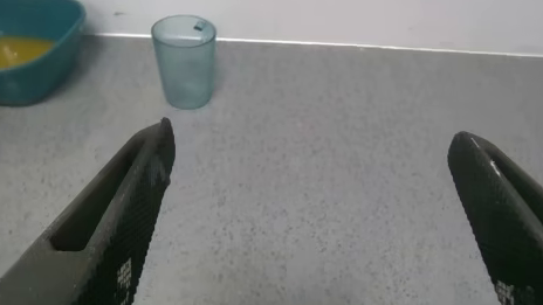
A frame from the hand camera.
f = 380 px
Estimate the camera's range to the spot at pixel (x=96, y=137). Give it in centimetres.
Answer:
approx. 50.4 centimetres
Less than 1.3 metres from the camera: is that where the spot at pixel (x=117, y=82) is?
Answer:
yes
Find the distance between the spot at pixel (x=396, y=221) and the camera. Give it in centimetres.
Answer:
approx. 45.5 centimetres
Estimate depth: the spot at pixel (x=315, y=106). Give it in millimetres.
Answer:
approx. 595 millimetres
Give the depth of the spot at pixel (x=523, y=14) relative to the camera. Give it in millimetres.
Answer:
approx. 720 millimetres
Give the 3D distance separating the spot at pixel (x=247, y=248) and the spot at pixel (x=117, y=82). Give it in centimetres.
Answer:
approx. 34.7 centimetres
